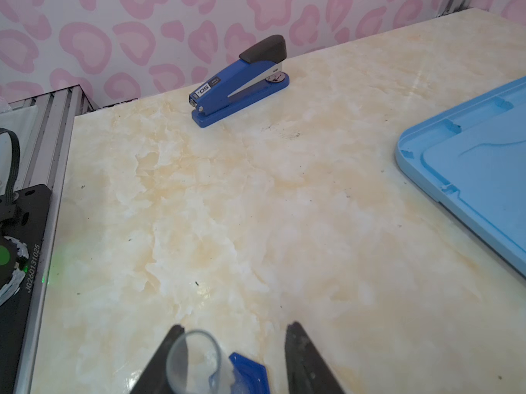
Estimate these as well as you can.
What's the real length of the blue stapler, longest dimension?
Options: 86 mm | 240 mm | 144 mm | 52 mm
144 mm
